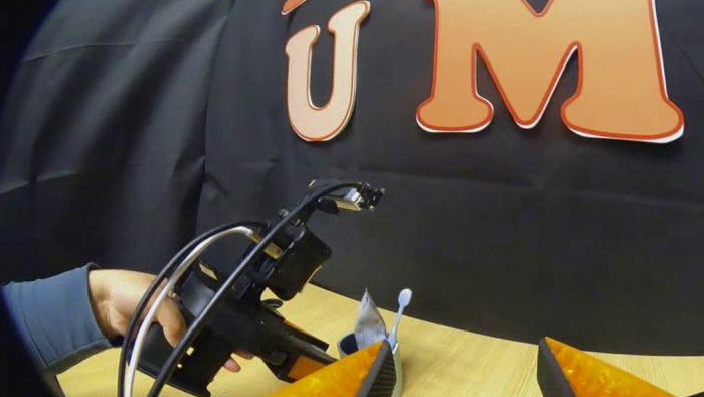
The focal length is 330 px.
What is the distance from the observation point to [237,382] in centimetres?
37.8

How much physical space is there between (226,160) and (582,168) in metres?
0.869

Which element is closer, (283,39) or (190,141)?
(283,39)

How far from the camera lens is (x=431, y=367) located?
40.7 centimetres

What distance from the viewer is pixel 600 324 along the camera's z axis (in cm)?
32.5

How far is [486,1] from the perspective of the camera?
13.42 inches

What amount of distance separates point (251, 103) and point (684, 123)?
2.988ft

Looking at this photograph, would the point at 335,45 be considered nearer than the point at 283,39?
Yes

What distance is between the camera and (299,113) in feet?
2.298

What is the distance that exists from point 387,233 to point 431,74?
0.313 metres

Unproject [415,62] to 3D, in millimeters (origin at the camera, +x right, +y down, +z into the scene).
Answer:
(83, -235, 448)

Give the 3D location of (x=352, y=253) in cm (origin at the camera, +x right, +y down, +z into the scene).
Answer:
(-0.2, 12.5, 65.3)

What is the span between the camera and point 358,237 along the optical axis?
0.630 metres

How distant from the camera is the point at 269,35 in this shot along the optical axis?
0.763m

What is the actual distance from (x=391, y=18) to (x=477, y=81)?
0.701 feet

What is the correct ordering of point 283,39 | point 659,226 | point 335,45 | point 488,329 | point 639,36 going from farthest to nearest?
point 283,39
point 335,45
point 488,329
point 659,226
point 639,36

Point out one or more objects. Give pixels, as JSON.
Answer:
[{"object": "blue sleeve", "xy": [61, 320]}]

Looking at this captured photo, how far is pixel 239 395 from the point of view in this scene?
34.9 centimetres
